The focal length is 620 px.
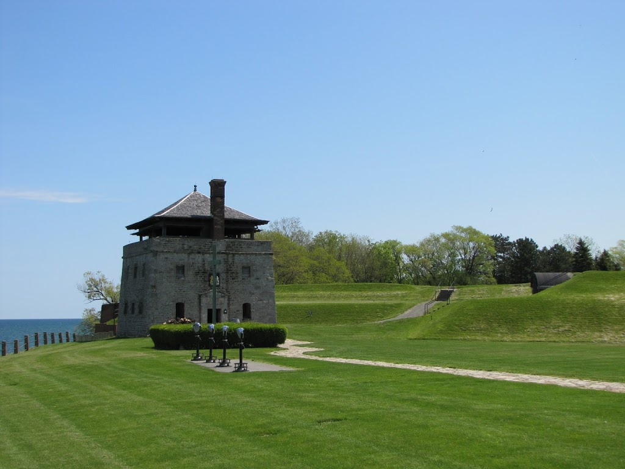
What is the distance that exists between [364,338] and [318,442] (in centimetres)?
3118

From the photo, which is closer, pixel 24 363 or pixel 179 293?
pixel 24 363

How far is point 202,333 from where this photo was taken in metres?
28.8

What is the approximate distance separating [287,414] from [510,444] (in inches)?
168

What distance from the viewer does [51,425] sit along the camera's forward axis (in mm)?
12367

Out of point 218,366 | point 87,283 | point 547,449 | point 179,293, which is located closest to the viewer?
point 547,449

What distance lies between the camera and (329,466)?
27.4 feet

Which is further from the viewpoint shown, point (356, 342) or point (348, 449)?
point (356, 342)

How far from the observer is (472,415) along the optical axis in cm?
1060

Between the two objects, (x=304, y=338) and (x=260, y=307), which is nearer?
(x=304, y=338)

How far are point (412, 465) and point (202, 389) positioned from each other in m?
8.09

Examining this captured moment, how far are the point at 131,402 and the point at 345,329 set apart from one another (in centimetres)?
3229

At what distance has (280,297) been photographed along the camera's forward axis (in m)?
63.2

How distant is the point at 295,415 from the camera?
11.4 m

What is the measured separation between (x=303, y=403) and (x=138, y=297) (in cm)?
3311

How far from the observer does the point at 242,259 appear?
144ft

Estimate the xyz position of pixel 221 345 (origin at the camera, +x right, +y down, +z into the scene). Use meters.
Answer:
(-4.42, 5.39, 30.16)

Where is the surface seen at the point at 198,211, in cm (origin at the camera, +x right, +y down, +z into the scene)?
(-799, -160, 4353)

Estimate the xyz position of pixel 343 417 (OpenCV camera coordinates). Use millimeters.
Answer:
(553, 3215, 10961)

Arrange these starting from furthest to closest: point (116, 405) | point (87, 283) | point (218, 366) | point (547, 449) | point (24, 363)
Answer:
point (87, 283) → point (24, 363) → point (218, 366) → point (116, 405) → point (547, 449)

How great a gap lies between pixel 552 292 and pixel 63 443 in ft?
141

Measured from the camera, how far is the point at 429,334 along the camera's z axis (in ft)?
131

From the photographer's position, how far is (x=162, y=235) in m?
42.2
